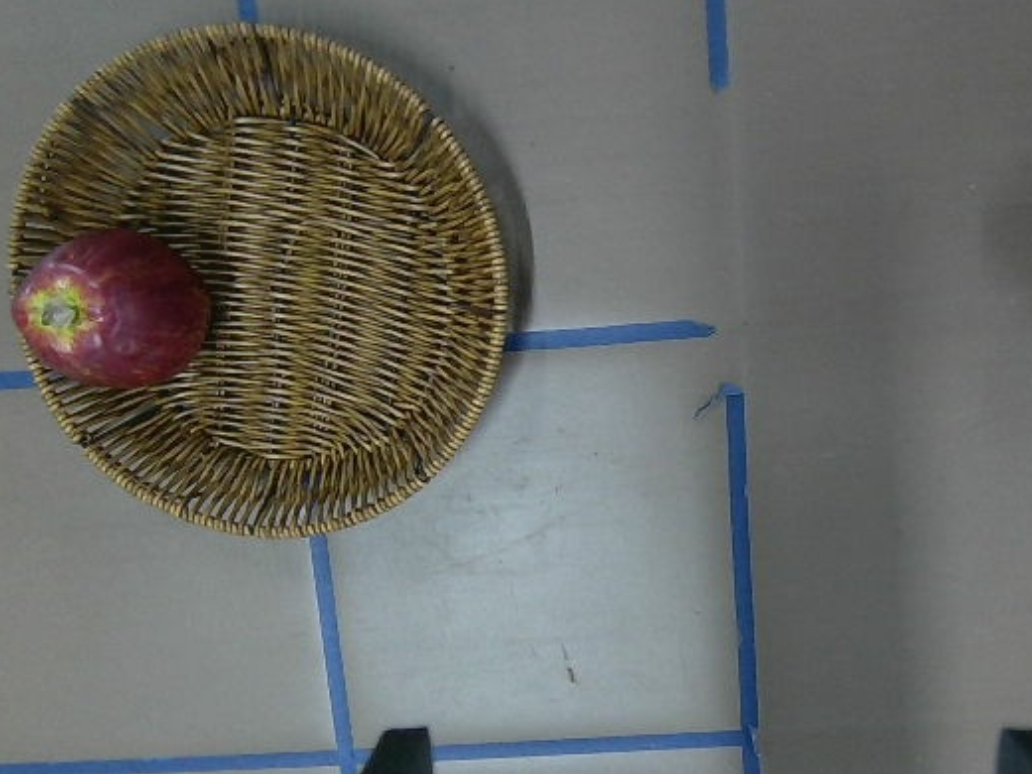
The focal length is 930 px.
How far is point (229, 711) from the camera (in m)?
0.551
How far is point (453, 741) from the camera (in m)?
0.552
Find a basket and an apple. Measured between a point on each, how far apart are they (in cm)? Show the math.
Basket: at (328, 209), depth ≈ 48.3 cm
Apple: at (112, 312), depth ≈ 42.3 cm
Gap in the image plane ≈ 10.1 cm
Depth gap = 48.3 - 42.3 = 6.0 cm
Straight-line distance = √(gap in the image plane² + depth gap²) = √(10.1² + 6.0²) = 11.7 cm
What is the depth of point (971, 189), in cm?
48.0
